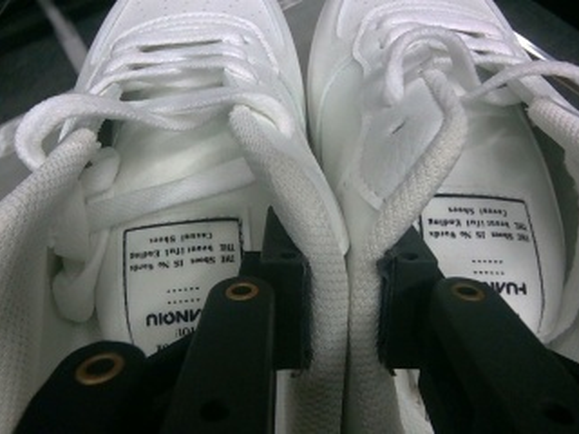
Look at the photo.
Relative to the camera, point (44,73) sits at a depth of 1.34 m.
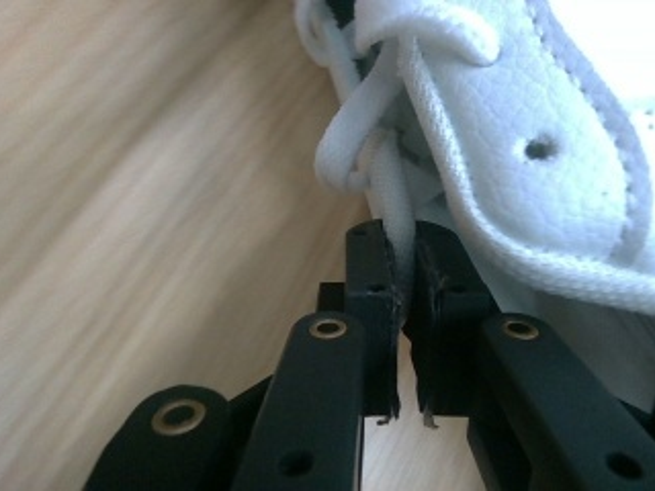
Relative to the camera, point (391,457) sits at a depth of 0.11 m.
